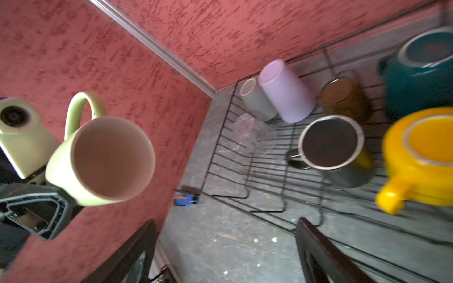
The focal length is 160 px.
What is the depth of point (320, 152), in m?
0.232
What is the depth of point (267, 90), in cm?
34.4
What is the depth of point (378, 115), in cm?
29.6
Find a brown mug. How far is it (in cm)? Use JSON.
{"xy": [343, 95], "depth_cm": 25.5}
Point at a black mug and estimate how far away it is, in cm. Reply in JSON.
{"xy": [331, 144], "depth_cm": 22.4}
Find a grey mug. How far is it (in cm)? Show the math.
Location: (257, 100)
Opposite edges: (245, 81), (268, 120)
Apparent size = sqrt((268 - 245)^2 + (120 - 81)^2) = 45 px
Real size: about 12.1 cm
Distance = focal length * real size / apparent size = 160 * 12.1 / 45 = 43.0 cm
